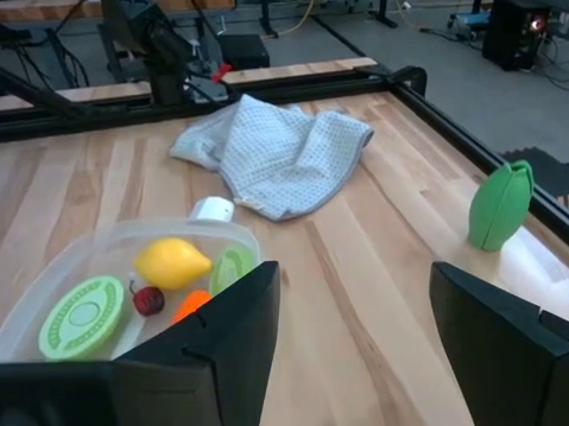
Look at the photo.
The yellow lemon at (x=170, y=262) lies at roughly 31.4cm from the camera.
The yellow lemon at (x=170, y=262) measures 4.7cm across.
